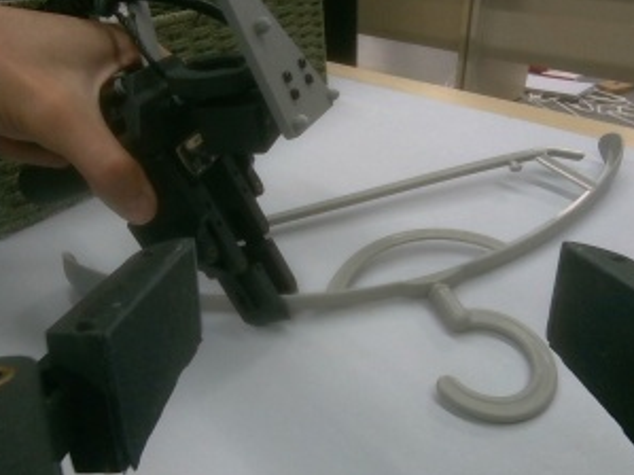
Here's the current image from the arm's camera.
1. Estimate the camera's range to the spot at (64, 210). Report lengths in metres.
Maybe 0.365 metres.
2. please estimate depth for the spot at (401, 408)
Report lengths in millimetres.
Its depth is about 209 millimetres.
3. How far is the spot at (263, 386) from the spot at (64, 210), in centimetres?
Best guess: 24.1 centimetres.
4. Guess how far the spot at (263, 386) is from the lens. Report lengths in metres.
Maybe 0.225 metres.
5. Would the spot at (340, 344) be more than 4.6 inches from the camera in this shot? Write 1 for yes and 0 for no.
1
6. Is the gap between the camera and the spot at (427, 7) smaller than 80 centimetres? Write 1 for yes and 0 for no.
0
